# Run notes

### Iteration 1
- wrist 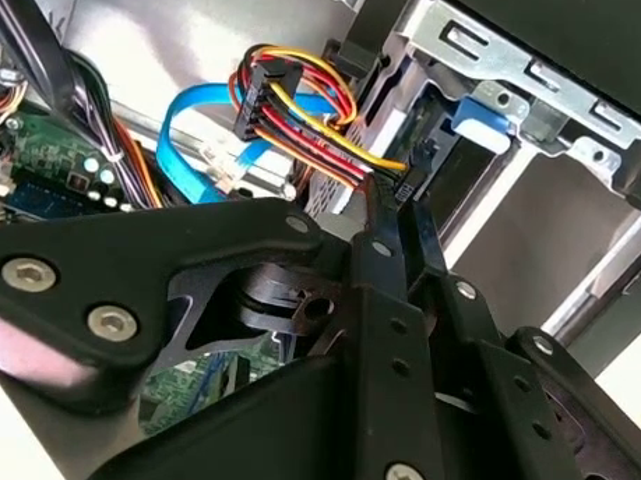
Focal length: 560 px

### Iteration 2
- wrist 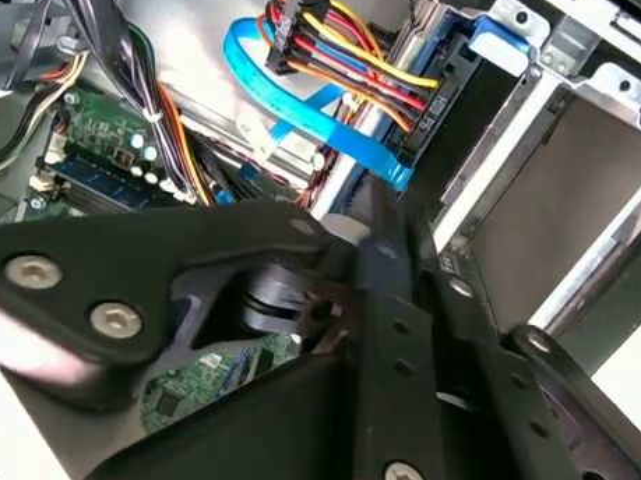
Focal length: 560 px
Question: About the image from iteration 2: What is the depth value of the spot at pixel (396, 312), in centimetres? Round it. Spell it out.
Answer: ten centimetres

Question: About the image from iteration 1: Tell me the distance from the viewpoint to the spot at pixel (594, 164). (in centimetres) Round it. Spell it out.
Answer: sixteen centimetres

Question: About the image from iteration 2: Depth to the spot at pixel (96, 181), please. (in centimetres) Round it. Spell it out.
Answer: thirty-two centimetres

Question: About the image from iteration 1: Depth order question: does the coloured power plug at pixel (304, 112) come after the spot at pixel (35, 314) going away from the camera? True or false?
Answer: true

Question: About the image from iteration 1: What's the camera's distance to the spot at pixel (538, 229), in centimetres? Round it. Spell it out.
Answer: twenty-four centimetres

